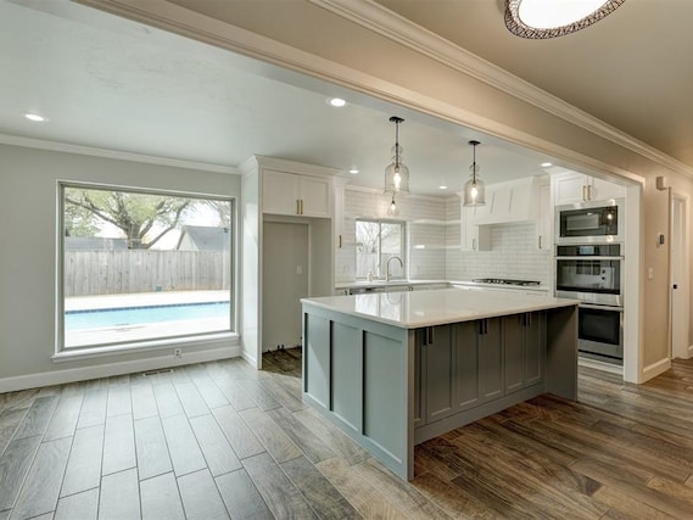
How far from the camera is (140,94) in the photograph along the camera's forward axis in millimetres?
2701

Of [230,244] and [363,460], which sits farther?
[230,244]

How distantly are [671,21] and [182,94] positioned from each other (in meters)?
2.93

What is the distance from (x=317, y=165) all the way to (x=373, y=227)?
191 cm

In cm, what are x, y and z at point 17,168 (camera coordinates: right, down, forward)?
(-320, -89, 375)

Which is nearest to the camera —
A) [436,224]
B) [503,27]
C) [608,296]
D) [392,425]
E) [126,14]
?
[126,14]

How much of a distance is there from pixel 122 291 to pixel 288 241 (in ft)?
6.69

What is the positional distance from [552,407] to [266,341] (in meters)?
3.45

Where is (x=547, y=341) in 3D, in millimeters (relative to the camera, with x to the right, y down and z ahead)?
(1918, 778, 3455)

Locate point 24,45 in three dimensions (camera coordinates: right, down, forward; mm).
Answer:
(-1774, -1186, 2128)

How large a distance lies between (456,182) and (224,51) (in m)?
4.50

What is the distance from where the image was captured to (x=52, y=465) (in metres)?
2.42

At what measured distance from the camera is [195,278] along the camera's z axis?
15.6 ft

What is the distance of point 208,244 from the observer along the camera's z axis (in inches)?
190

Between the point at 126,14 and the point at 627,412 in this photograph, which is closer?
the point at 126,14

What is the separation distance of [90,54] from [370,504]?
298cm

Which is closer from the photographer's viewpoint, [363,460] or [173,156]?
[363,460]

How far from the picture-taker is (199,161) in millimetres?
4492

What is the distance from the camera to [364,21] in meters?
1.72

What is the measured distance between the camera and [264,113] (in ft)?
9.90

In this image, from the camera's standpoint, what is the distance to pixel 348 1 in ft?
5.41

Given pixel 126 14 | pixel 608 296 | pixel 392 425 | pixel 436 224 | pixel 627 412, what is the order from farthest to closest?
pixel 436 224, pixel 608 296, pixel 627 412, pixel 392 425, pixel 126 14

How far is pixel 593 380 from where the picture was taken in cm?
379
